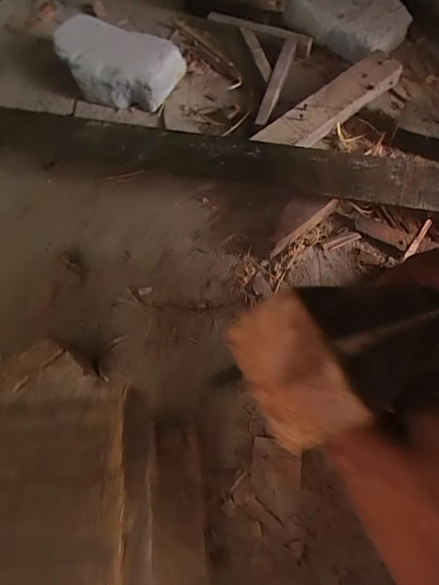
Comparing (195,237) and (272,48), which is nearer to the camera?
(195,237)

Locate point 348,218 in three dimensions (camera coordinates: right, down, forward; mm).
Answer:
(199, -114, 588)

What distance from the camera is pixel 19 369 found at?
0.467 m

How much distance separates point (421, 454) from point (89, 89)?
0.724m

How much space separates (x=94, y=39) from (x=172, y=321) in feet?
1.568

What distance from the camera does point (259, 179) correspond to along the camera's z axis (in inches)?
21.17

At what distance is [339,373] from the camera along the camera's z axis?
12.7 centimetres

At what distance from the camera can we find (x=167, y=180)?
574 mm

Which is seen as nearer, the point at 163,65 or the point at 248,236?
the point at 248,236

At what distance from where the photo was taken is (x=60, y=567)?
0.128m

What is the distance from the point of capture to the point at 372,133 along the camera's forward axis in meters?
0.643

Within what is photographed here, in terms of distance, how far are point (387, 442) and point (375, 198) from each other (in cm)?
41.6

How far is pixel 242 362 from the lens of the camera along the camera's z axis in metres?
0.152

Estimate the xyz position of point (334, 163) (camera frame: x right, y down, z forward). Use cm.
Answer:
(15.5, -17.5, 51.1)

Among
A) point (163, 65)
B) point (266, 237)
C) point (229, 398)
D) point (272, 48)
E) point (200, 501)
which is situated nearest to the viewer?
point (200, 501)

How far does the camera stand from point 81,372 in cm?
47.0

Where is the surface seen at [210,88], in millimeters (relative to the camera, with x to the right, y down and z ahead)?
(-16, -368, 682)

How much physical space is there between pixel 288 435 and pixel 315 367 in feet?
0.095

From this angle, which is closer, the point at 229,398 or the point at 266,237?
the point at 229,398

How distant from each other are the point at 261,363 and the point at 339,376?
3.1 cm

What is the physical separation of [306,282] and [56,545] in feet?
1.562

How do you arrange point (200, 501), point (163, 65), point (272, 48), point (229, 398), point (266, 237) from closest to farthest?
point (200, 501) < point (229, 398) < point (266, 237) < point (163, 65) < point (272, 48)

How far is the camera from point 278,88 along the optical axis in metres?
0.654
